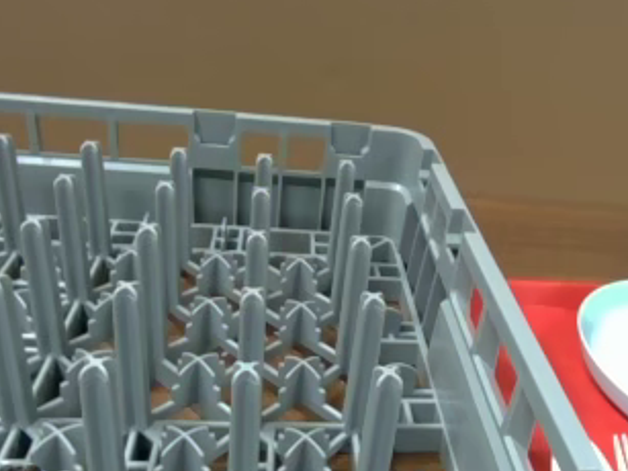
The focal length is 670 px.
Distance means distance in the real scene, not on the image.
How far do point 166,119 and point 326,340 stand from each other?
0.616ft

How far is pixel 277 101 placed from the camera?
58.4 centimetres

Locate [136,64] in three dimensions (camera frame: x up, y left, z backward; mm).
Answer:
(140, 145, -571)

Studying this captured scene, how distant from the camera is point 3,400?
303 millimetres

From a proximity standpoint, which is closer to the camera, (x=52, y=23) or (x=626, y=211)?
(x=52, y=23)

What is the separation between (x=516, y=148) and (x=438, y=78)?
100 mm

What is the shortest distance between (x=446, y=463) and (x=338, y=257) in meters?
0.162

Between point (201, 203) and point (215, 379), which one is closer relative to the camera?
point (215, 379)

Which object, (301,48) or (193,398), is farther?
(301,48)

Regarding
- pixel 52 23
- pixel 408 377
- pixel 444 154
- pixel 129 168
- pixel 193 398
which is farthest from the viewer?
pixel 444 154

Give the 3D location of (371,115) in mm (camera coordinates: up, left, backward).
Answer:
(105, -51, -588)

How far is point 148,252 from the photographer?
32.9 cm

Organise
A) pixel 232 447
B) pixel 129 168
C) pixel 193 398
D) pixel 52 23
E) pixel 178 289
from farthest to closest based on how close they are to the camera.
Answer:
pixel 52 23, pixel 129 168, pixel 178 289, pixel 193 398, pixel 232 447

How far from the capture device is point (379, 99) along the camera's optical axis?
22.88 inches

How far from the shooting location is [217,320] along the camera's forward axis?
383 millimetres

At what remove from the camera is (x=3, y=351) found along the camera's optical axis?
0.290 meters

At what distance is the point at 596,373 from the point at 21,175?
1.289 feet

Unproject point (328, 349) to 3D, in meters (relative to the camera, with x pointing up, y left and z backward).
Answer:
(-0.066, -0.009, -0.384)

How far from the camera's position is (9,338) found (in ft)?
0.944

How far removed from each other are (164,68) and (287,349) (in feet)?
0.973

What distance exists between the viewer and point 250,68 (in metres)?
0.571

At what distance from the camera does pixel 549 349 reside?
414 mm

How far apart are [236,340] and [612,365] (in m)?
0.232
